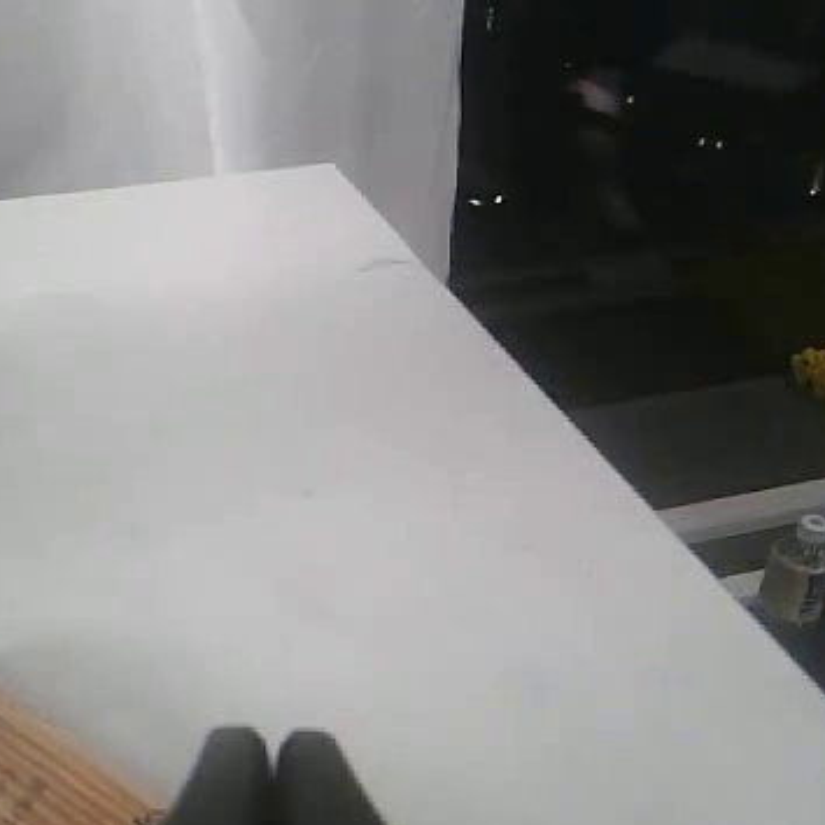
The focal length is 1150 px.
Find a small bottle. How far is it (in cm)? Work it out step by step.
Pixel: (802, 565)
Edge pixels: (786, 620), (816, 516)
Apparent size = √((816 − 786)² + (620 − 516)²) = 108 px
True size ≈ 9.6 cm
Distance = focal length × true size / apparent size = 1150 × 9.6 / 108 = 102.2 cm
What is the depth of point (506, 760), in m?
0.348
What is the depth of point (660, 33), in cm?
167.1
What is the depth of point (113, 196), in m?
0.702
